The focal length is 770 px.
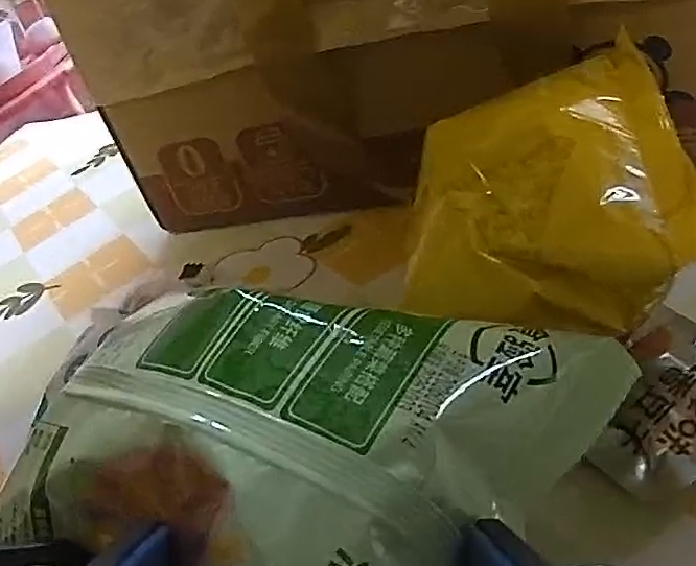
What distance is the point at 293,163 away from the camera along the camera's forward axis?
370 mm

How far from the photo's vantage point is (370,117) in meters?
0.342

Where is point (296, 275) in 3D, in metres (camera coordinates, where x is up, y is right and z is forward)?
(0.004, -0.023, 0.354)

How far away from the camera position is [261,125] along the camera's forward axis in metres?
0.359

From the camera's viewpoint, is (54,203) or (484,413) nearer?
(484,413)

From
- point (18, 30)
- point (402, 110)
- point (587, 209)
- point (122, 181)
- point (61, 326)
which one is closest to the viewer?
point (587, 209)

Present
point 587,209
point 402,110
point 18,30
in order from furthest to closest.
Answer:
point 18,30
point 402,110
point 587,209

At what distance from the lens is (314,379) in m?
0.141

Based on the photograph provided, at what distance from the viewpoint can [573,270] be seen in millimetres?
179

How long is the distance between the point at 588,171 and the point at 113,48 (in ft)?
0.816

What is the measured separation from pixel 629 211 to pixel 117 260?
312 millimetres

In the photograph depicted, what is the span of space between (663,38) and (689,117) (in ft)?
0.126

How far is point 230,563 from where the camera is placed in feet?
0.391

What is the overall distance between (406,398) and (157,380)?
4.6cm

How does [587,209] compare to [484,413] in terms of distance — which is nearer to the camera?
[484,413]

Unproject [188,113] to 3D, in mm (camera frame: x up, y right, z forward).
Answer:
(82, -76, 364)

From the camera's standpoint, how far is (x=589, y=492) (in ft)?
0.716

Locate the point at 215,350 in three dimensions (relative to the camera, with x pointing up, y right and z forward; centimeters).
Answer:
(-1.3, -2.5, 14.6)

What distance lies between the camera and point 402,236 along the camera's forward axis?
35.2cm

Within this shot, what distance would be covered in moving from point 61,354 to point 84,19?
0.536 ft

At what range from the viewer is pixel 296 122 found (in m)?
0.349

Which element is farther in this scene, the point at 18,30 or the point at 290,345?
the point at 18,30

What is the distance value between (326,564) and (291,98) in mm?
254
